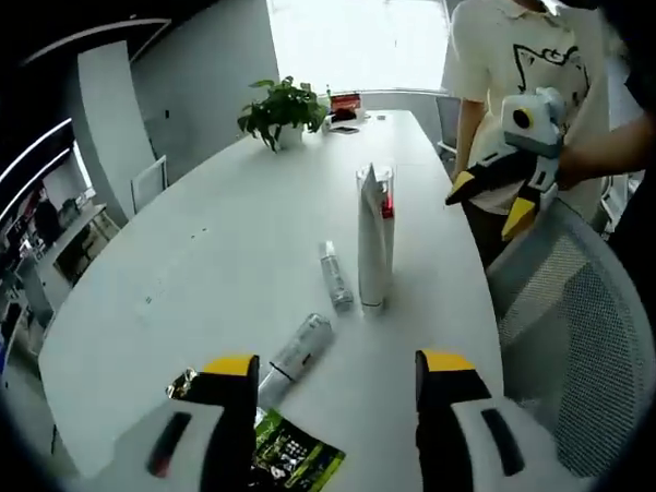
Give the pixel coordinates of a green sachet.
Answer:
[291,459]

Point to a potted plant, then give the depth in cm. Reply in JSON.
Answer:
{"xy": [283, 110], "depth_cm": 78.3}

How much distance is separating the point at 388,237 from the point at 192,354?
1.027ft

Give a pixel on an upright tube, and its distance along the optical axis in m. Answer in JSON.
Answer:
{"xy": [371, 244], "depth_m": 0.196}

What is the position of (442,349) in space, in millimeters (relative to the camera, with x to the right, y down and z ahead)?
(136, 123, 229)

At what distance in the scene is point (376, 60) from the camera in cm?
169.0

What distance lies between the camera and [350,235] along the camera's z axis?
41.8 centimetres

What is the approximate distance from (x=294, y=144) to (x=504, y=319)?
3.201 feet

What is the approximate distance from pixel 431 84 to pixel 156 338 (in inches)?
104.03

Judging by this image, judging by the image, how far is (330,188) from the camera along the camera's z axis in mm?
574

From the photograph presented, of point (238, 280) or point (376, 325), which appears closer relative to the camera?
point (376, 325)

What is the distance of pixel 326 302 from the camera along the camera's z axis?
312 millimetres

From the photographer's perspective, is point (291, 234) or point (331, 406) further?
point (291, 234)

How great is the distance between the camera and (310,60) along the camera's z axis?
179.6 cm

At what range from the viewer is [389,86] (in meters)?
1.854

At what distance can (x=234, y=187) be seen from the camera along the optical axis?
699 mm

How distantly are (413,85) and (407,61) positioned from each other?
0.271 metres

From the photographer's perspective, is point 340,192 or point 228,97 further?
point 228,97

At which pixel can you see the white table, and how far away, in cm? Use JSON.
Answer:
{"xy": [195, 261], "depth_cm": 42.6}

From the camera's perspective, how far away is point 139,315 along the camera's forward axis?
1.070 feet

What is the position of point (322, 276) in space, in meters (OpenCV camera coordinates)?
(-0.008, 0.046, 0.349)
